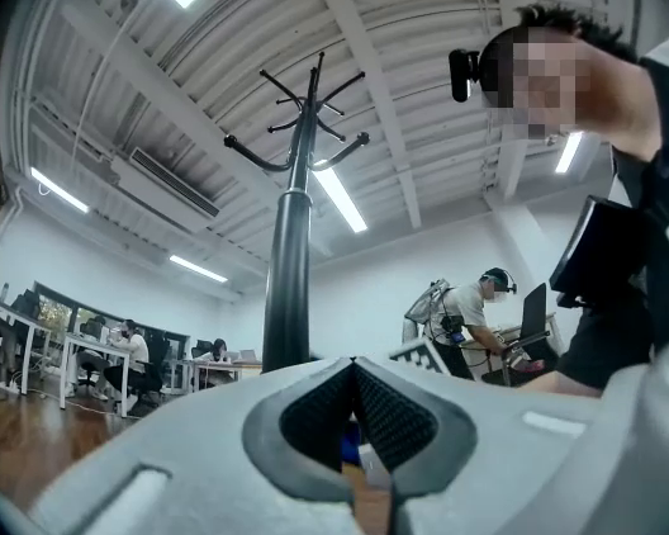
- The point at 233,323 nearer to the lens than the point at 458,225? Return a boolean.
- false
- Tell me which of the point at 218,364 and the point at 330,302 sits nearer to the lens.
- the point at 218,364
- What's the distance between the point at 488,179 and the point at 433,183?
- approx. 1.06m
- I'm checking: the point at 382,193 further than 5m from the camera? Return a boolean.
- false
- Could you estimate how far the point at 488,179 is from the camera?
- approx. 2.49m
